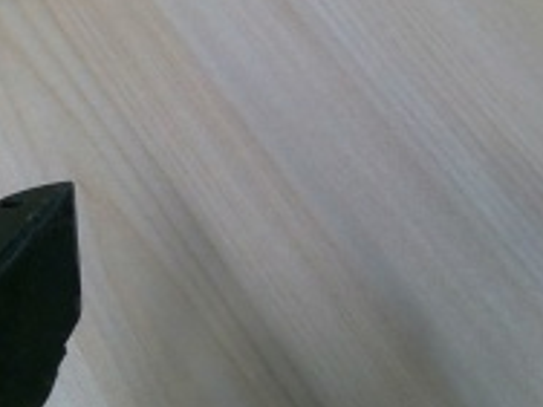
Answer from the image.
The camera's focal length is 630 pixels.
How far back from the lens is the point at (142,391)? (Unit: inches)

5.2

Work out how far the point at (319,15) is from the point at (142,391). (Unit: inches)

3.8

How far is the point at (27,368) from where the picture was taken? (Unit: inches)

3.0

